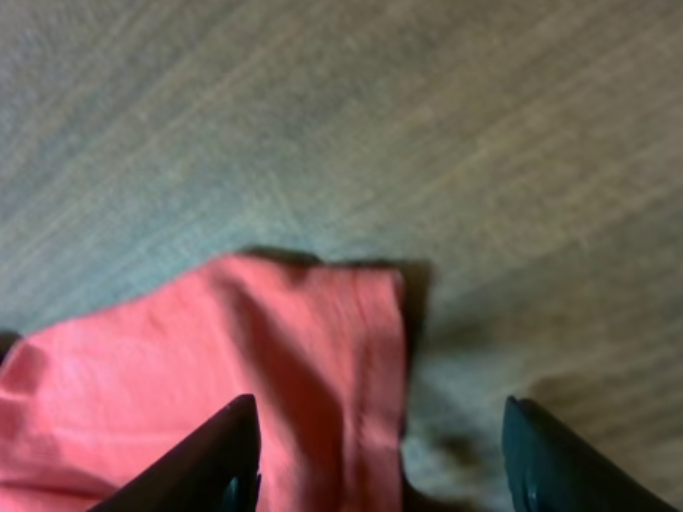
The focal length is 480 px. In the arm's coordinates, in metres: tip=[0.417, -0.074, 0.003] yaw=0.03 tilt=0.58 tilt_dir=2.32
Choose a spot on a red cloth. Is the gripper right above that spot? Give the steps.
Red cloth: pixel (49, 425)
Spot straight below the gripper: (419, 398)
Offset right in the image: about -0.131 m
Offset up in the image: about -0.027 m
Image right, in the arm's axes = (cos(yaw), sin(yaw)) = (cos(0.03), sin(0.03)) = (1.000, 0.030)
Image up, in the arm's axes = (-sin(yaw), cos(yaw)) = (-0.030, 1.000)
Move = offset right * image right + offset up * image up = -0.131 * (1.000, 0.030) + (-0.027) * (-0.030, 1.000) = (-0.130, -0.031) m
Goal = tip + move = (0.417, -0.074) + (-0.130, -0.031) = (0.287, -0.105) m
Length of the move = sqrt((-0.130)^2 + (-0.031)^2) = 0.134 m
Lined up (within 0.02 m)? 0.134 >= 0.02, so no
